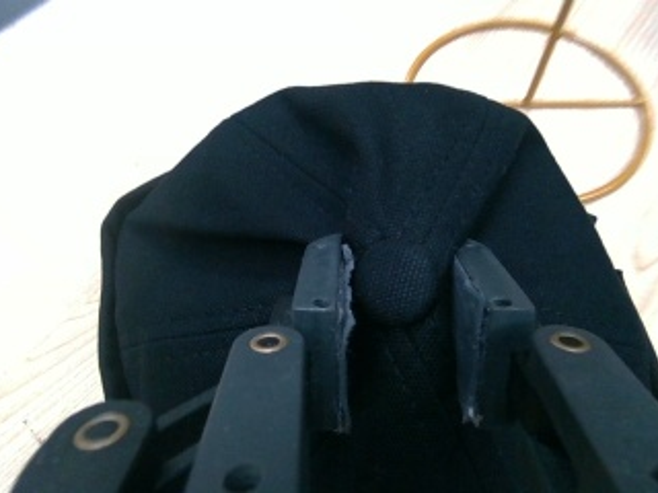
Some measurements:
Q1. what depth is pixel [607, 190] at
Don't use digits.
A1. Twenty-five centimetres.

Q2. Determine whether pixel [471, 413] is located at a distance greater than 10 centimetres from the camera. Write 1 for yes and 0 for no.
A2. 0

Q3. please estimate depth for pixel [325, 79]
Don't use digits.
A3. Thirty-one centimetres.

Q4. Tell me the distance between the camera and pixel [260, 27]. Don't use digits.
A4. Thirty-four centimetres.

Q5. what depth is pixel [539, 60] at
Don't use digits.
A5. Thirty-one centimetres.

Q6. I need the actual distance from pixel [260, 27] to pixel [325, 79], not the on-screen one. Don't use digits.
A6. Eight centimetres.

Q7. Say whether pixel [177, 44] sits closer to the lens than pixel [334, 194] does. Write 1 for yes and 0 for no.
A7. 0

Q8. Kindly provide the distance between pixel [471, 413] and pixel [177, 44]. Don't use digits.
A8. Thirty-five centimetres.

